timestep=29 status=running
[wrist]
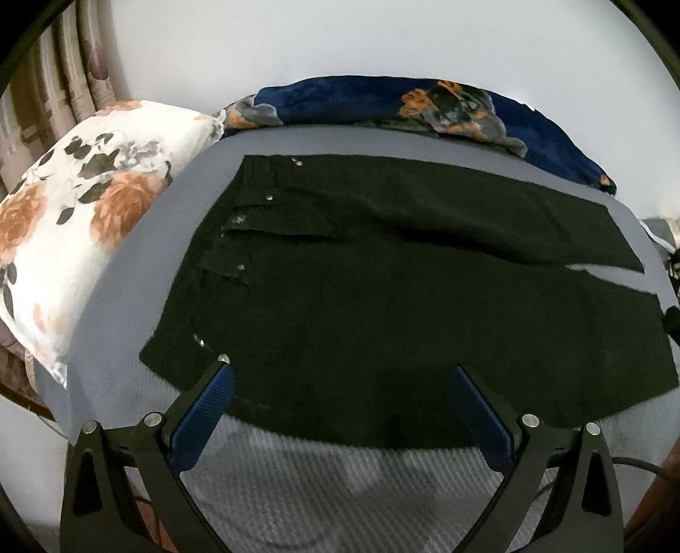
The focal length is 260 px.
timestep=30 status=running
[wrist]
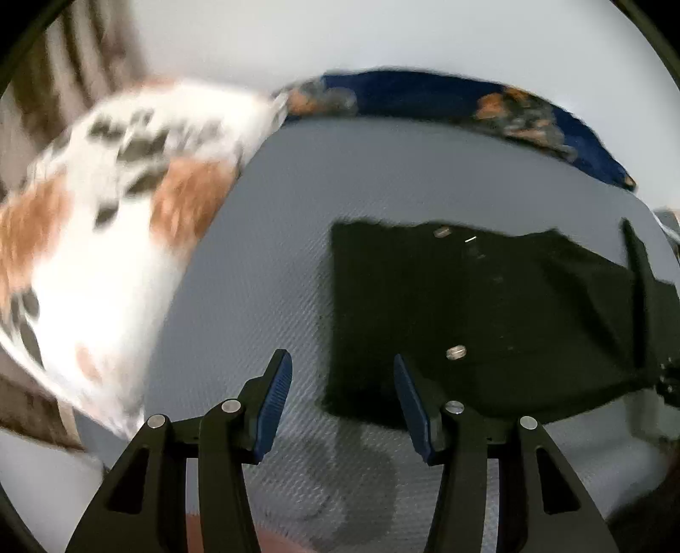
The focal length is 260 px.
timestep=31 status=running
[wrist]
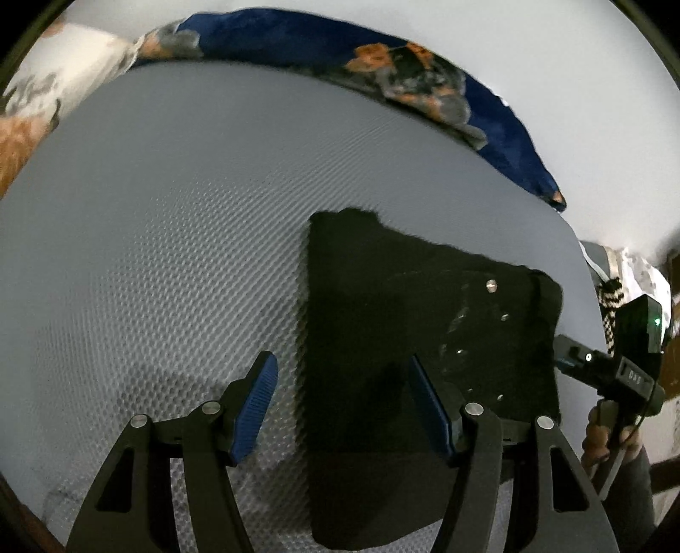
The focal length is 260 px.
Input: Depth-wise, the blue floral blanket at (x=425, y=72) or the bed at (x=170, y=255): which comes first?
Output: the bed
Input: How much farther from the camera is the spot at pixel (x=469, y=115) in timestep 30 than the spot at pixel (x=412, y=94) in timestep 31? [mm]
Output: 62 mm
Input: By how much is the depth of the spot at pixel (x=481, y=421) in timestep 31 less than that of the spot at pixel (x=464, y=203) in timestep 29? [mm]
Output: 255 mm
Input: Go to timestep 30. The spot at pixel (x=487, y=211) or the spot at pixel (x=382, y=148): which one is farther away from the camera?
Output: the spot at pixel (x=382, y=148)
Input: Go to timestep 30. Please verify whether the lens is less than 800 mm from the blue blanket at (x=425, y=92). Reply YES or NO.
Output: YES
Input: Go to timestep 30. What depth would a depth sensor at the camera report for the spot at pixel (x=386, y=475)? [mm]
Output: approx. 161 mm
